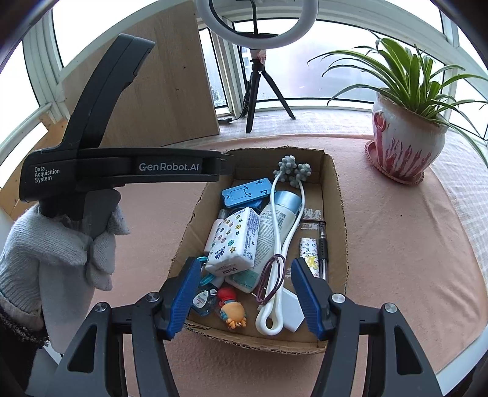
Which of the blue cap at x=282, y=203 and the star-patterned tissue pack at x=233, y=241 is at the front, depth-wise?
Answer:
Should be the star-patterned tissue pack.
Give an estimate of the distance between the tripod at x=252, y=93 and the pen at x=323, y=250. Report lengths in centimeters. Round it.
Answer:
I get 39 centimeters.
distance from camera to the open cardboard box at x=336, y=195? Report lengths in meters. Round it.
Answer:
Estimated at 0.21 meters.
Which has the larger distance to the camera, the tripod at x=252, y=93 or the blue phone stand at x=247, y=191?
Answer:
The tripod, it's more distant.
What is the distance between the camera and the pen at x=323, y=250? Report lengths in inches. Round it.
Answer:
Roughly 8 inches from the viewpoint.
